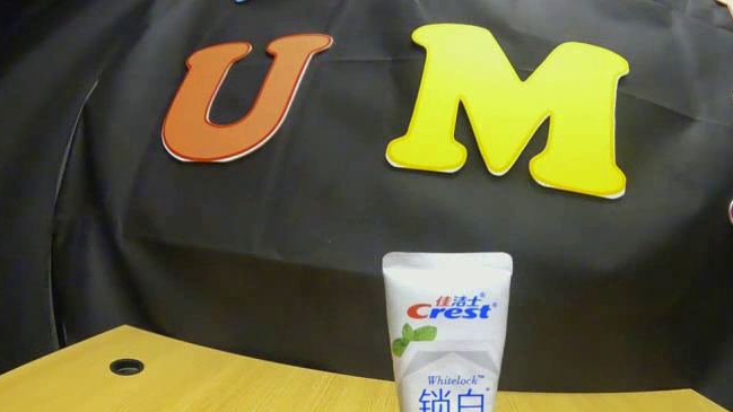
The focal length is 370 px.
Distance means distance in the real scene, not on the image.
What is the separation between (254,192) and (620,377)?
630 millimetres

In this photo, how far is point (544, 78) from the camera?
0.466 metres

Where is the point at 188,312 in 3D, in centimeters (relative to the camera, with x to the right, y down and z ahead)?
(-28.9, 16.4, 49.7)

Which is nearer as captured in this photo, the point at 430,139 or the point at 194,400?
the point at 194,400

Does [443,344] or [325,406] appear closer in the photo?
[443,344]

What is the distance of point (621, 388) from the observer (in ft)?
1.229

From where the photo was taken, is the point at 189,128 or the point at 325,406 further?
the point at 189,128

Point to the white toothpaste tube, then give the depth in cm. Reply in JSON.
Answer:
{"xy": [448, 369], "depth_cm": 9.7}

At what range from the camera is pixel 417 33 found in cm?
51.0

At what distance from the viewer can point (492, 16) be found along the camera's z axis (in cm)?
49.9

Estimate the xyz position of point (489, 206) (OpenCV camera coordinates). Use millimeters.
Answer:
(157, -3, 449)

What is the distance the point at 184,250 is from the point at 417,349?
0.511 m

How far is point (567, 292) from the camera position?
1.361 feet

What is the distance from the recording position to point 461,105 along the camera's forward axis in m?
0.479

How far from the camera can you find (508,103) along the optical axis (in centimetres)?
46.7

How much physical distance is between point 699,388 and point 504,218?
510 mm

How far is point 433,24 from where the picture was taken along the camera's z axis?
20.14 inches

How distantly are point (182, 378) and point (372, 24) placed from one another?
25.33 inches
